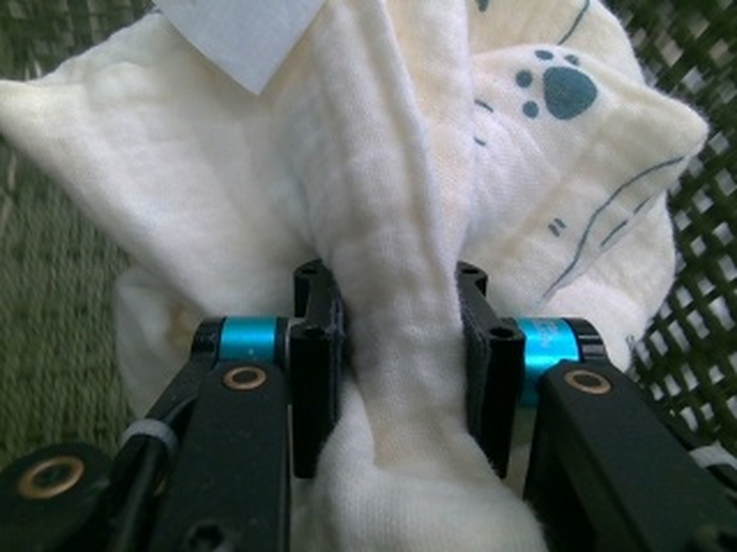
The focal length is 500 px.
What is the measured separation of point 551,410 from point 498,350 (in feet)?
0.04

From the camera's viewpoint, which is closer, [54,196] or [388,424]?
[388,424]

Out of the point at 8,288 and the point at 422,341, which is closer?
the point at 422,341

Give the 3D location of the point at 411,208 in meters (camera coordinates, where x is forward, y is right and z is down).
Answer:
(0.095, 0.008, -0.013)

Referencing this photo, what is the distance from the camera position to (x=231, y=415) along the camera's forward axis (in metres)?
0.06

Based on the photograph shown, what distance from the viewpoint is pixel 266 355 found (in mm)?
83

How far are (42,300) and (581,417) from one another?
0.612 feet

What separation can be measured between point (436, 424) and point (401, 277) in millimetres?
27

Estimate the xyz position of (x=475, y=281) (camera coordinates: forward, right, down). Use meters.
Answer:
(0.104, 0.022, 0.001)

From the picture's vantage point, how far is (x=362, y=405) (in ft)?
0.29

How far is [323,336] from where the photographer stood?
0.268ft

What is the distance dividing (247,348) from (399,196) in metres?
0.04

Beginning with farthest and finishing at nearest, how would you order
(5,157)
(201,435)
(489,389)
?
(5,157) > (489,389) > (201,435)

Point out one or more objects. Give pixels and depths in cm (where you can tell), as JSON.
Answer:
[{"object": "cloth", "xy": [401, 231], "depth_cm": 9.4}, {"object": "white tag", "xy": [233, 35]}]

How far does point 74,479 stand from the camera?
0.170ft

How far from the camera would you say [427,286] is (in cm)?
9.2

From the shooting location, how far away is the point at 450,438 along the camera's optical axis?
0.08 meters

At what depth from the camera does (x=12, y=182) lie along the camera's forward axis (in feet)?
0.64
